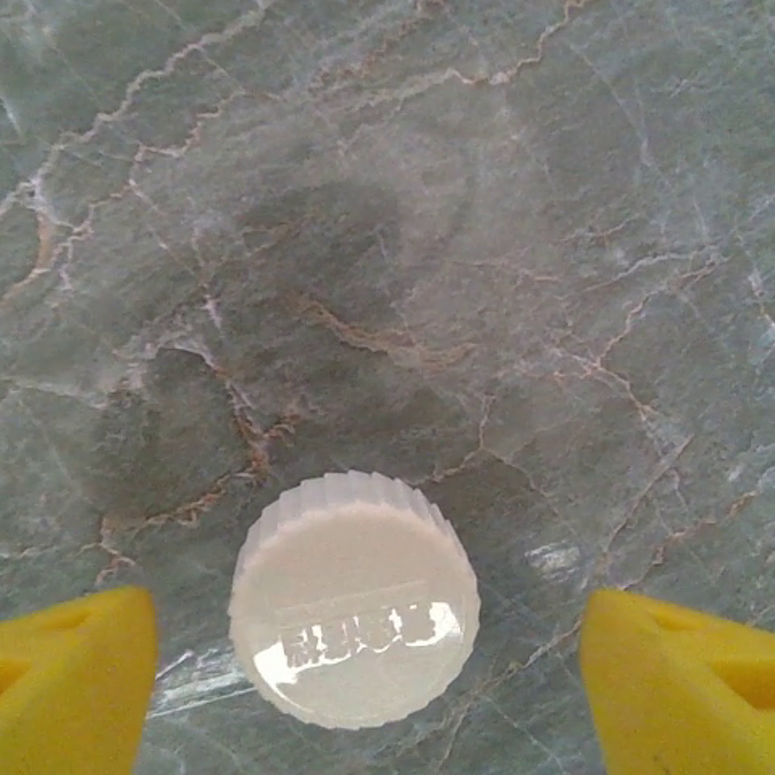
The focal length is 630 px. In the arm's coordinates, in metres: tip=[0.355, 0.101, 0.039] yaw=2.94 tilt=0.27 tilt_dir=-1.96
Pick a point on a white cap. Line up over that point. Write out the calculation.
White cap: pixel (356, 601)
Going straight down, the gripper lands at: (368, 594)
Error right in the image: about -0.002 m
Error up in the image: about -0.001 m
Image right, in the arm's axes = (cos(yaw), sin(yaw)) = (cos(2.94), sin(2.94)) = (-0.980, 0.200)
Image up, in the arm's axes = (-sin(yaw), cos(yaw)) = (-0.200, -0.980)
Move = error right * image right + error up * image up = -0.002 * (-0.980, 0.200) + (-0.001) * (-0.200, -0.980) = (0.002, 0.001) m
Target = tip + move = (0.355, 0.101) + (0.002, 0.001) = (0.357, 0.102) m
Distance to move = sqrt(0.002^2 + 0.001^2) = 0.002 m
Already lined up (within 0.02 m)? 0.002 < 0.02, so yes
